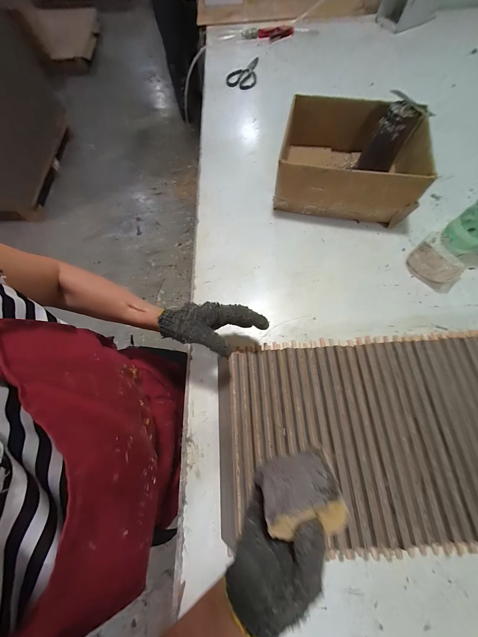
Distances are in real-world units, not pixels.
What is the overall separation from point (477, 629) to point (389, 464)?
24.3 centimetres

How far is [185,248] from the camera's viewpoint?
63.54 inches

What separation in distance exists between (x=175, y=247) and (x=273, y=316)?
1310 millimetres

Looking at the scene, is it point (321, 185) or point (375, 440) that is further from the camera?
point (321, 185)

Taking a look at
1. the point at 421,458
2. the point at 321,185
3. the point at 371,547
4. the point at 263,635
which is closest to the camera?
the point at 263,635

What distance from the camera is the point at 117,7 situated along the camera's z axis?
1558 millimetres

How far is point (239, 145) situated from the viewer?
70.2cm

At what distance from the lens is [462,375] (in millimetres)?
396

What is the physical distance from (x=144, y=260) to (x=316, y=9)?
4.640 ft

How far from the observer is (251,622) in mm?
211

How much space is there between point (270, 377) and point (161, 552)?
119.3 cm

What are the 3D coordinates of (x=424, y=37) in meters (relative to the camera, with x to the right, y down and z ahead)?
(0.674, -1.018, 0.831)

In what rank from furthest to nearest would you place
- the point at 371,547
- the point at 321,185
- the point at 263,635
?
1. the point at 321,185
2. the point at 371,547
3. the point at 263,635

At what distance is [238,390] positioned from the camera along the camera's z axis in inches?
15.98

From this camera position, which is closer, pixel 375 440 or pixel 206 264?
pixel 375 440

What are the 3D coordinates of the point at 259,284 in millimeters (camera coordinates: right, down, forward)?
(47, -80, 532)

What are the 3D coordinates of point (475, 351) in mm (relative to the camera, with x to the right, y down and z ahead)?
(421, 59, 408)

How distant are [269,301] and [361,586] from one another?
48.7cm

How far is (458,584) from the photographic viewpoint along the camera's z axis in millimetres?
341

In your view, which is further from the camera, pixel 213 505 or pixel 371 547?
pixel 213 505

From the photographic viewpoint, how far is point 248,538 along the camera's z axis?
9.81 inches

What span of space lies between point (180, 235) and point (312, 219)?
49.52 inches

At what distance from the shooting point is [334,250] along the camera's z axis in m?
0.55
